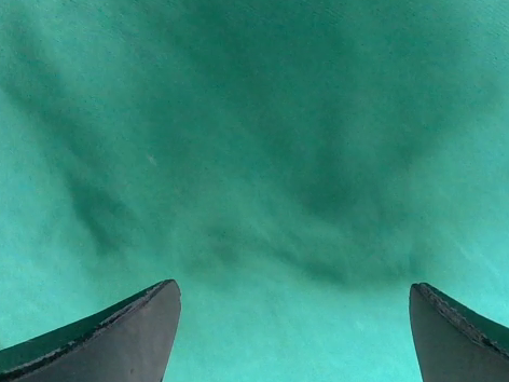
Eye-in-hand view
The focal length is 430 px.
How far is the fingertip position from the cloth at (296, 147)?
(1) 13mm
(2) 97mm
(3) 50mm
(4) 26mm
3
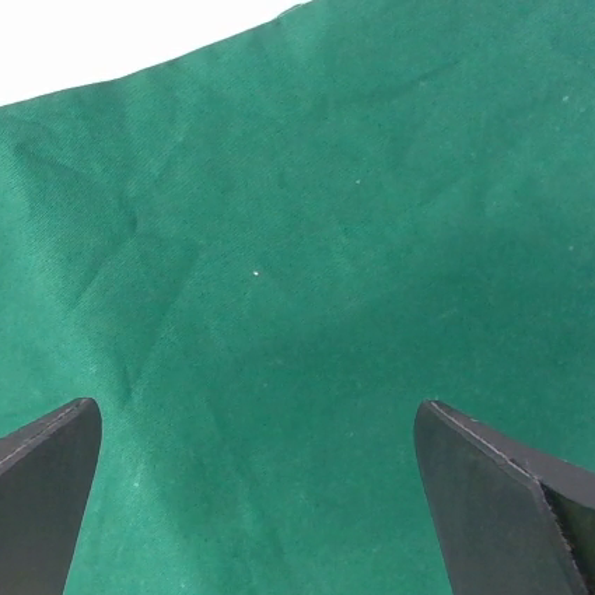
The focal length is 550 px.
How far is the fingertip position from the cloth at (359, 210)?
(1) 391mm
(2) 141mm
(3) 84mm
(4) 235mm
2
